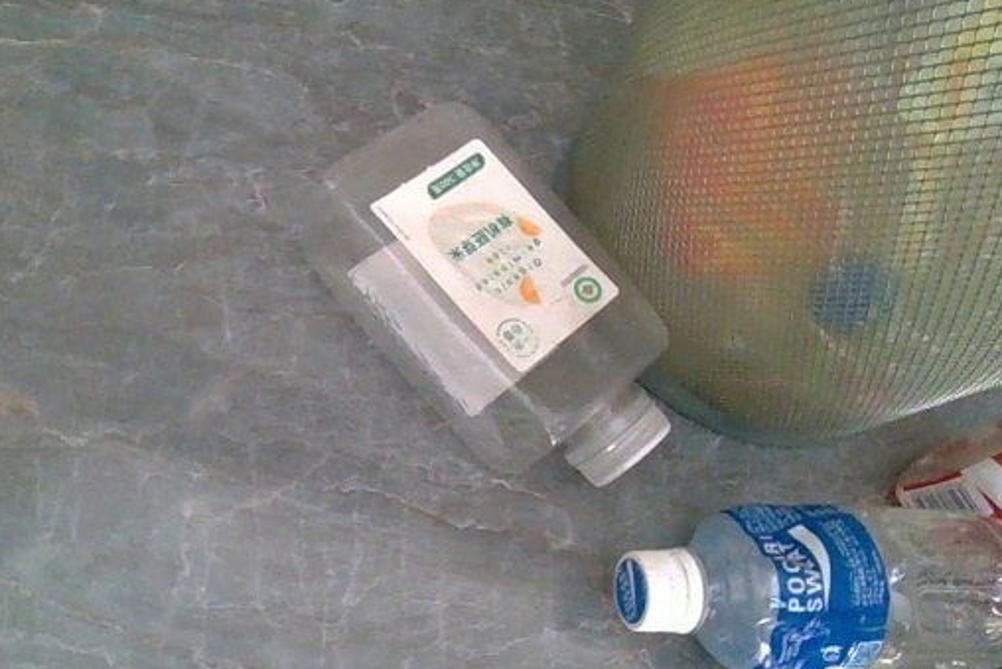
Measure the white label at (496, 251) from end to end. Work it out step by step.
Actual span: about 8.5 cm
Endpoints: (427, 171), (569, 335)
Apparent span = sqrt((569 - 427)^2 + (335 - 171)^2) = 217 px
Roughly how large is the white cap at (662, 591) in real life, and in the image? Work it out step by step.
Actual span: about 3.3 cm
Endpoints: (614, 591), (705, 591)
Apparent span = 705 - 614 = 91 px
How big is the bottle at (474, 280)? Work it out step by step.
Actual span: about 16.1 cm
Endpoints: (359, 150), (636, 461)
Apparent span = sqrt((636 - 359)^2 + (461 - 150)^2) = 416 px
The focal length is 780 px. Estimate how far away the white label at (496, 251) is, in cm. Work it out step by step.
Depth = focal length * actual span / apparent span = 780 * 8.5 / 217 = 30.6 cm
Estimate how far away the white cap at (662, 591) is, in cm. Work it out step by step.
Depth = focal length * actual span / apparent span = 780 * 3.3 / 91 = 28.3 cm
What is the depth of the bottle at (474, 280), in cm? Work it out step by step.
Depth = focal length * actual span / apparent span = 780 * 16.1 / 416 = 30.2 cm
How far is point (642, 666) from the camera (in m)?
0.314
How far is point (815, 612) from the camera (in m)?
0.271
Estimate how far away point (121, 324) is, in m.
0.313
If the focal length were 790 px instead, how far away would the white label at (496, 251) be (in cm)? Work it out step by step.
Depth = focal length * actual span / apparent span = 790 * 8.5 / 217 = 30.9 cm
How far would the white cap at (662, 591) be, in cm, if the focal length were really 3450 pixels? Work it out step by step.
Depth = focal length * actual span / apparent span = 3450 * 3.3 / 91 = 125.1 cm
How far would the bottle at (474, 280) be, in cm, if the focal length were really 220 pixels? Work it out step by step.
Depth = focal length * actual span / apparent span = 220 * 16.1 / 416 = 8.5 cm
